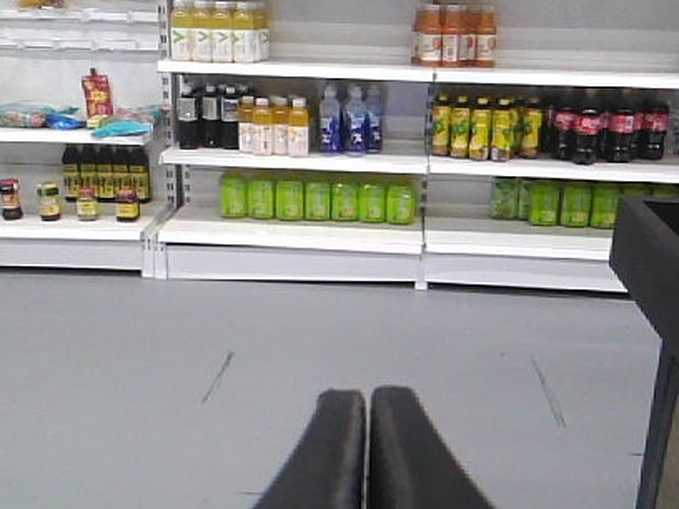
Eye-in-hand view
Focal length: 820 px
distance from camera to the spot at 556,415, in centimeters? 198.5 cm
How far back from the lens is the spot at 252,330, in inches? 95.0 in
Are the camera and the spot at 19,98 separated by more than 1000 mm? yes
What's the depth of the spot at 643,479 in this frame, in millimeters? 1136 mm
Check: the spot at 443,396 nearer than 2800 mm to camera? yes
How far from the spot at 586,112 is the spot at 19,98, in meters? 1.989 m
